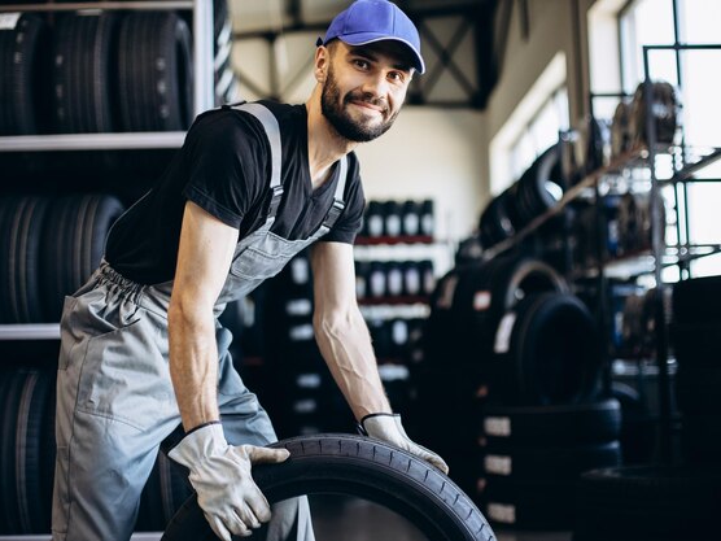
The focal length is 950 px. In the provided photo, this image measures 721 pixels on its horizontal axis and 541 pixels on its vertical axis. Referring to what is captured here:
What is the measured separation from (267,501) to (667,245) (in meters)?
3.45

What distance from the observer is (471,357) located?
592 cm

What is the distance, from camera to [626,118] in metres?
5.32

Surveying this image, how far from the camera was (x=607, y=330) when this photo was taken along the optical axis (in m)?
5.38

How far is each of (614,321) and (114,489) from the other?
16.0ft

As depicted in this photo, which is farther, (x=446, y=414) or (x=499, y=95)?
(x=499, y=95)

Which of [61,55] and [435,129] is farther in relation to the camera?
[435,129]

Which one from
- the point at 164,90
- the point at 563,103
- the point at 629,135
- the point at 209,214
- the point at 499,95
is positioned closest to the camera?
the point at 209,214

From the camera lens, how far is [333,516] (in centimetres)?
487

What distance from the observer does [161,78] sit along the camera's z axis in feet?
11.1

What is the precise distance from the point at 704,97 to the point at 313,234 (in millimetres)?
4916

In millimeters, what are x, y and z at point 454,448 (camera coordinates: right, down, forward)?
(560, 1058, 5641)

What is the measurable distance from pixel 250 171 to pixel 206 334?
0.34 meters

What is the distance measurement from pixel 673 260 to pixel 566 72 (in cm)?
395

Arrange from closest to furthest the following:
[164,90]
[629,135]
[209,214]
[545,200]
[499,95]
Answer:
[209,214] < [164,90] < [629,135] < [545,200] < [499,95]

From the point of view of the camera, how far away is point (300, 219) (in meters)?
2.13

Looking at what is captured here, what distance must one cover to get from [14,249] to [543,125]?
27.4ft

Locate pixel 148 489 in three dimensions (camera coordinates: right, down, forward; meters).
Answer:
(-0.71, 0.73, 3.16)

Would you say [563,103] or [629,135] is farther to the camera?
[563,103]

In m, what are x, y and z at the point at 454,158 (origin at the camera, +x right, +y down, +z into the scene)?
(1.34, -1.59, 13.46)

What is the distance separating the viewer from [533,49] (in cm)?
1026

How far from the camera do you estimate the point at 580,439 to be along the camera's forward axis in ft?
14.4

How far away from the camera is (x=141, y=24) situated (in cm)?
345
